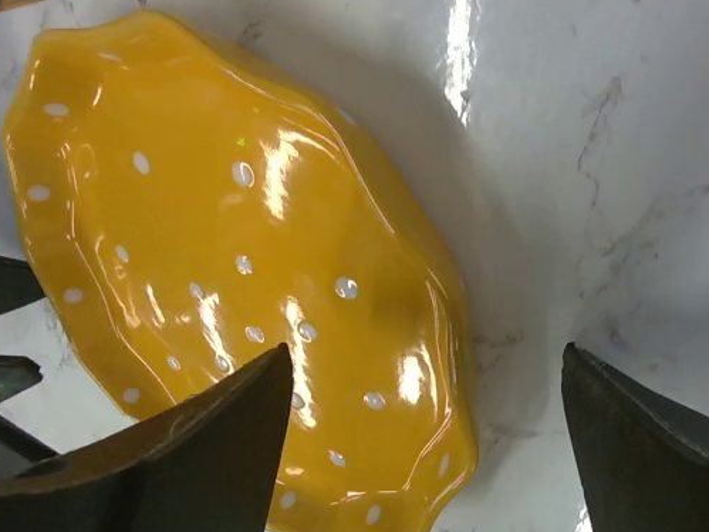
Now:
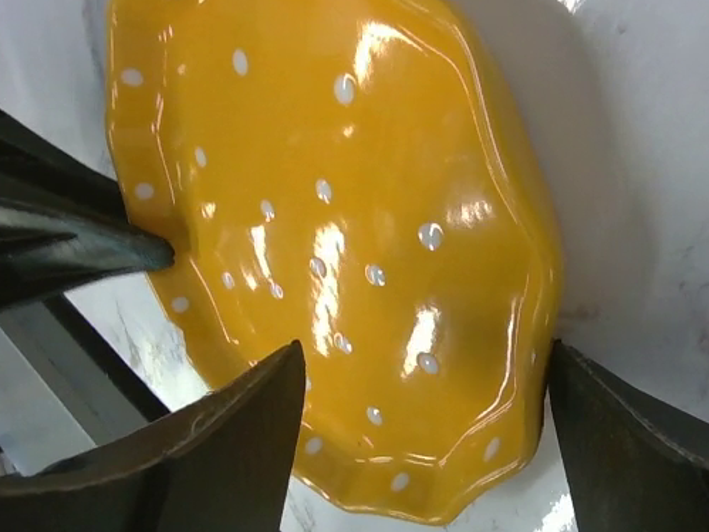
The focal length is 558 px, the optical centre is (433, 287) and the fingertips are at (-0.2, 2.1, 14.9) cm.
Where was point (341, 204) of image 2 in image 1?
[262, 274]
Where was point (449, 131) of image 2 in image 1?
[340, 196]
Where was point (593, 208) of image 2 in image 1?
[487, 246]
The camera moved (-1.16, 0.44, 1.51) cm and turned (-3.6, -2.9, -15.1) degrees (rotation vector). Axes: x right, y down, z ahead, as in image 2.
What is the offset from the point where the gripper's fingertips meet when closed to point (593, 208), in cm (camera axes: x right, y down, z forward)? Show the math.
In image 1: (487, 246)
Lens distortion: small
Without the rotation = (487, 246) rotated by (3.6, 2.9, 15.1) degrees = (529, 230)
Disparity in x = 529 - 593 = -64 px
Pixels from centre = 529 - 433 = 96 px
Depth = (focal length * move right - pixels from centre * move ahead) / disparity = (558 * (-1.16) - 96 * 1.51) / (-64) = (-647.28 - 144.96) / (-64) = -792.24 / (-64) = 12.4 cm
Right of the camera = (x - centre x) * depth / focal length = (593 - 433) * 12.4 / 558 = 3.6 cm
Down from the camera = (y - centre y) * depth / focal length = (208 - 287) * 12.4 / 558 = -1.8 cm
From the fingertips = (right, down, depth) - fingertips = (3.6, -1.8, 12.4) - (-0.2, 2.1, 14.9) = (3.8, -3.9, -2.5) cm
Between the fingers? no
